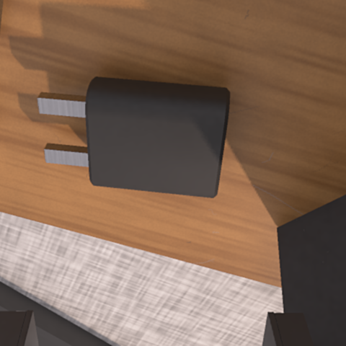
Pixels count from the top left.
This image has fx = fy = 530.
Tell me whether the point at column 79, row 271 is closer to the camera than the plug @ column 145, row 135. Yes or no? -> No.
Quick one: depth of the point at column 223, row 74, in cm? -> Roughly 17.8 centimeters.
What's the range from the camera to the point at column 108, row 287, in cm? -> Roughly 25.8 centimeters.
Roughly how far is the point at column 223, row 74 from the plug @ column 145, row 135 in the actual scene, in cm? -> Roughly 3.3 centimeters.
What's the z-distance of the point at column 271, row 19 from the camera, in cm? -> Roughly 16.5 centimeters.
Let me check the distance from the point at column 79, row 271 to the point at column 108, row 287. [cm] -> Roughly 1.7 centimeters.
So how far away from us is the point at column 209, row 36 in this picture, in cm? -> Roughly 17.0 centimeters.
